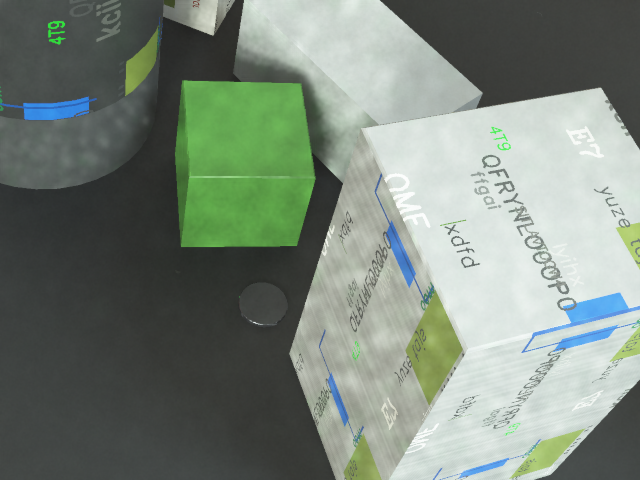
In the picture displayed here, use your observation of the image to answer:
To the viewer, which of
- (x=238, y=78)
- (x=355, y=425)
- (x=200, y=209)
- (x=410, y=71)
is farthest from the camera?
(x=238, y=78)

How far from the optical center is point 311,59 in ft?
1.306

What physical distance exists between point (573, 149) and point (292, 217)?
13.1cm

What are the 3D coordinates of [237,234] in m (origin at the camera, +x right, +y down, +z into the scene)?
(-0.030, -0.002, 0.391)

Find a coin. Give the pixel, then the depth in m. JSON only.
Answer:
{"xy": [263, 304], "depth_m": 0.384}

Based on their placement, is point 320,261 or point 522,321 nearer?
point 522,321

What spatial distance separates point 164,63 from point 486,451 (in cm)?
21.9

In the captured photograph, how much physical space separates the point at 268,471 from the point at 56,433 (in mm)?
70

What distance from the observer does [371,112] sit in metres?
0.388

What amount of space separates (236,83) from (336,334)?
11.1cm

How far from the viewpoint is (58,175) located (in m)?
0.393

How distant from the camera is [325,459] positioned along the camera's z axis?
35.7cm

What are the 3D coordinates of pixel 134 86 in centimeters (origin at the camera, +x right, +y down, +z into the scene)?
(-6.6, -5.5, 37.9)

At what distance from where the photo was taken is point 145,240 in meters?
0.393

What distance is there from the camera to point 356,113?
393 mm

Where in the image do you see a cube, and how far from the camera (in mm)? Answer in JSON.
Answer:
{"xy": [242, 164], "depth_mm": 365}

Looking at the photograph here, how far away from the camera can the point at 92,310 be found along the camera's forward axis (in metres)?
0.373

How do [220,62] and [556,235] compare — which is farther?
[220,62]

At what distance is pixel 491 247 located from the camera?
0.259 m
